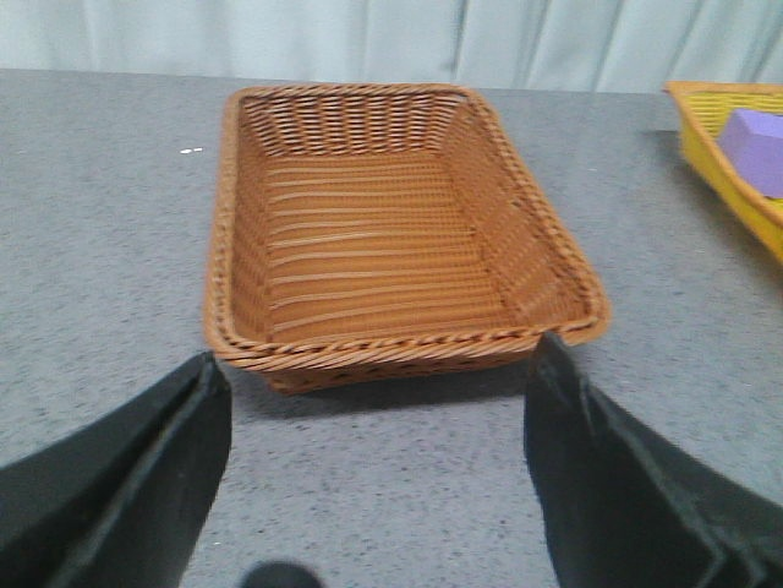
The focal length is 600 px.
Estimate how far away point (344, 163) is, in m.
0.580
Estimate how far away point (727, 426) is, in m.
0.386
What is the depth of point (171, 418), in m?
0.088
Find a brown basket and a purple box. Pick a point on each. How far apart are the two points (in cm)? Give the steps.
Brown basket: pixel (389, 244), depth ≈ 48.8 cm
Purple box: pixel (751, 135), depth ≈ 55.3 cm
Difference in the image plane ≈ 34.6 cm
Depth difference = 55.3 - 48.8 = 6.5 cm
Distance = √(difference in the image plane² + depth difference²) = √(34.6² + 6.5²) = 35.2 cm
